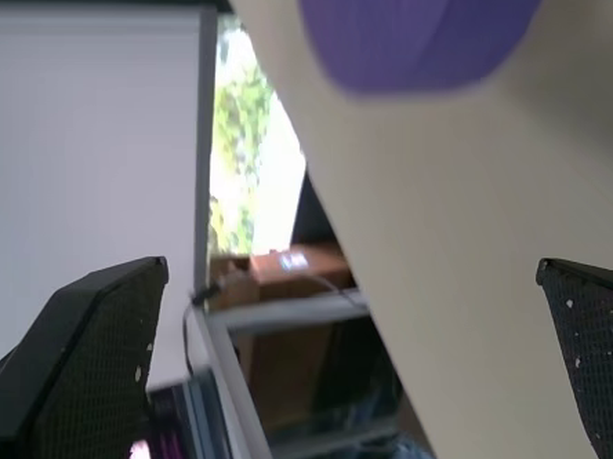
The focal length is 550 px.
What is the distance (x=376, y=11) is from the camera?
0.505ft

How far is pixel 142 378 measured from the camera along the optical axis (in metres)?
0.09

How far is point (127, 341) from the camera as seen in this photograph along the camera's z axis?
81mm

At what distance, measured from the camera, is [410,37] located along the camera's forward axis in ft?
0.46

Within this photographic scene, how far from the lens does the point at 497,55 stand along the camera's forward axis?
0.15 meters

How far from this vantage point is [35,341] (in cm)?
6.7

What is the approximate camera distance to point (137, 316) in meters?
0.09

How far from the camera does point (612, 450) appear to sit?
0.262ft
